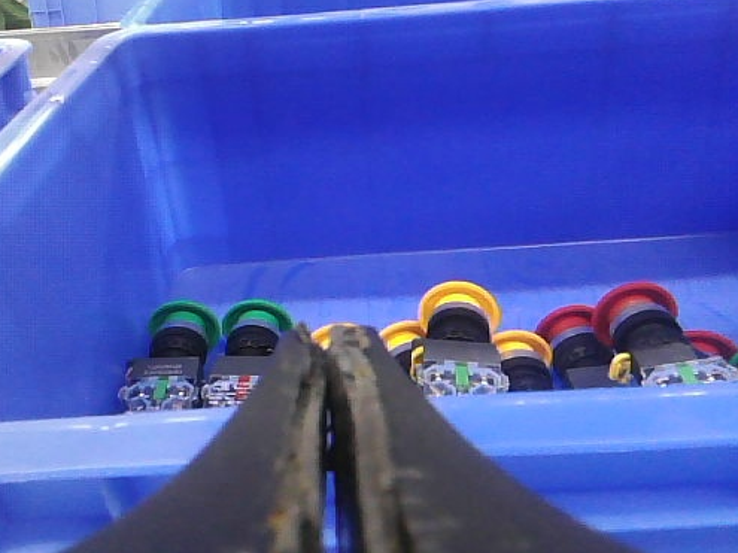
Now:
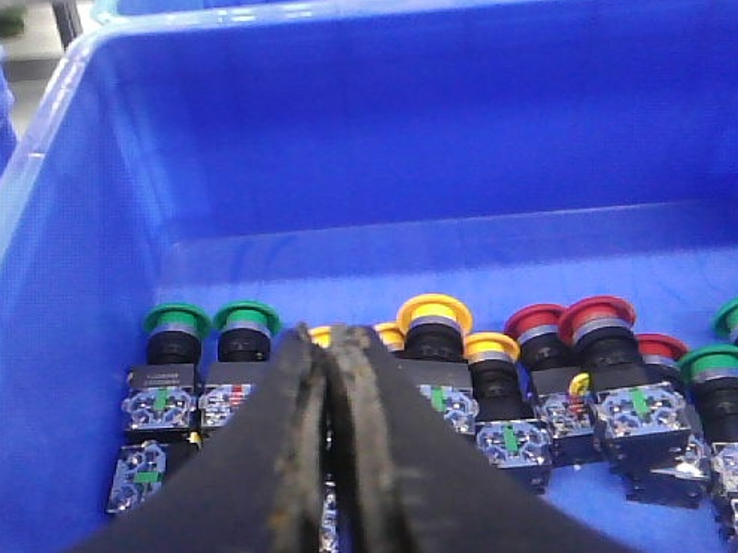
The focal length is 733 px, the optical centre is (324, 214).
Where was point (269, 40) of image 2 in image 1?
[291, 42]
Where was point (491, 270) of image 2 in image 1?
[518, 292]
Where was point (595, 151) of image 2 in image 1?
[621, 171]
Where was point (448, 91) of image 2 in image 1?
[468, 100]
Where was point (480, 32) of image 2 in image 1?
[499, 36]
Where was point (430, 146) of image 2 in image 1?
[451, 162]
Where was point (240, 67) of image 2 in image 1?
[262, 70]
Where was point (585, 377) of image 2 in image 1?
[625, 357]
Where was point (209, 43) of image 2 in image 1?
[232, 44]
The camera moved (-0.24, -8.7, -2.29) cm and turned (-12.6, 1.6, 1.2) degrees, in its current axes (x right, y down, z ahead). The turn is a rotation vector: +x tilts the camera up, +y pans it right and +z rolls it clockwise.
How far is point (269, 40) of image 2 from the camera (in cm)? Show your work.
Match in image 1: (291, 42)
Lens distortion: small
Corrected for the turn = (291, 42) rotated by (12.6, -1.6, -1.2) degrees = (261, -140)
Disparity in y = -140 - 40 = -180 px
Pixels from centre = -140 - 214 = -354 px
Depth = (focal length * move down - pixels from centre * move ahead) / disparity = (733 * (-8.7) - (-354) * (-2.29)) / (-180) = (-6377.1 - 810.66) / (-180) = -7187.76 / (-180) = 39.9 cm
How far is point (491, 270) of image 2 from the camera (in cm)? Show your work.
Match in image 1: (518, 292)
Lens distortion: small
Corrected for the turn = (518, 292) rotated by (12.6, -1.6, -1.2) degrees = (496, 126)
Disparity in y = 126 - 270 = -144 px
Pixels from centre = 126 - 214 = -88 px
Depth = (focal length * move down - pixels from centre * move ahead) / disparity = (733 * (-8.7) - (-88) * (-2.29)) / (-144) = (-6377.1 - 201.52) / (-144) = -6578.62 / (-144) = 45.7 cm
